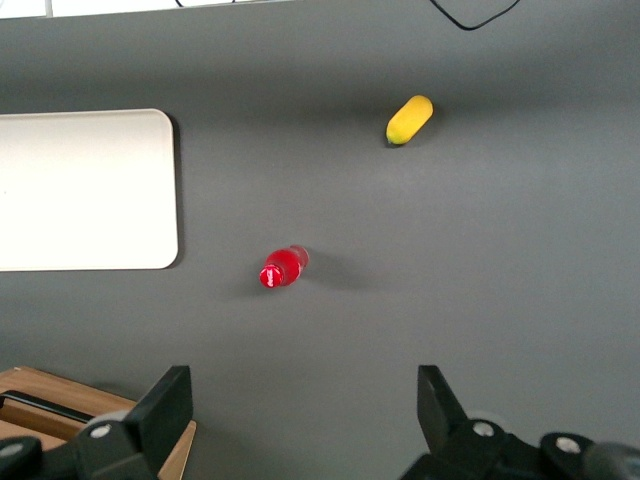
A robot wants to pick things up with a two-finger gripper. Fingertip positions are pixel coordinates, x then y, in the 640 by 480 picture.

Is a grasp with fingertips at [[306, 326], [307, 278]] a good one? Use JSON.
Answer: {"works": false, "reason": "misses"}

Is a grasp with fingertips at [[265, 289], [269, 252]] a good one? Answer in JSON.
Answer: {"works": true}

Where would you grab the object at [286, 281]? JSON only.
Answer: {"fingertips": [[265, 255], [293, 287]]}

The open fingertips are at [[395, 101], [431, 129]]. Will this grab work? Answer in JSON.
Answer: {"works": true}

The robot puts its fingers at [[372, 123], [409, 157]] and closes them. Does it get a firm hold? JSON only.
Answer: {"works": false, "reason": "slips"}

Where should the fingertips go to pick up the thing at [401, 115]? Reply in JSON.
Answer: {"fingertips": [[392, 108], [422, 135]]}

